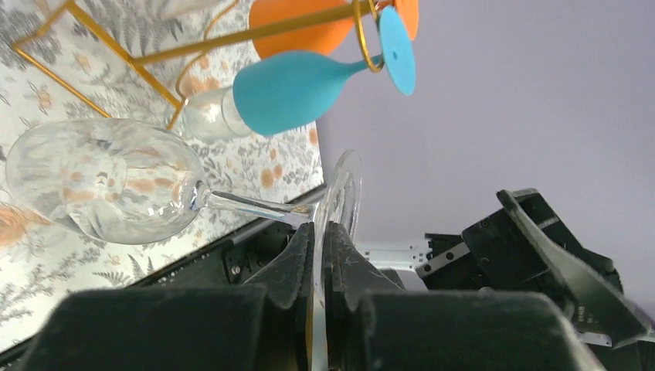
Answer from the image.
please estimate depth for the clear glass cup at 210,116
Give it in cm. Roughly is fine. roughly 42 cm
